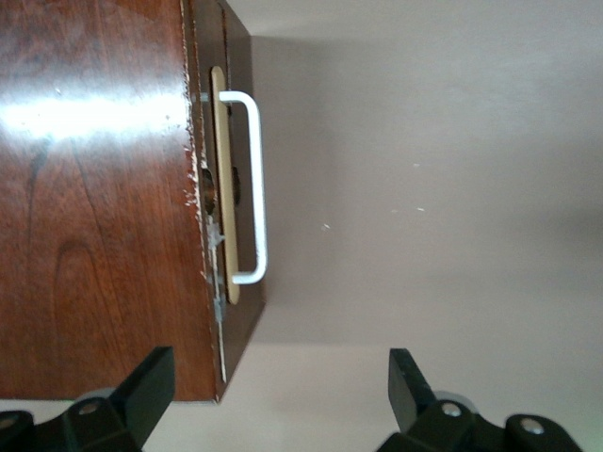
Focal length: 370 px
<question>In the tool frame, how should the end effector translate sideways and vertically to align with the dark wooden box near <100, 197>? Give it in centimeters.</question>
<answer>left: 14.1 centimeters, up: 7.7 centimeters</answer>
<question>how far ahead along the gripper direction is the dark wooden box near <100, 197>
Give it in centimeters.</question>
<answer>11.2 centimeters</answer>
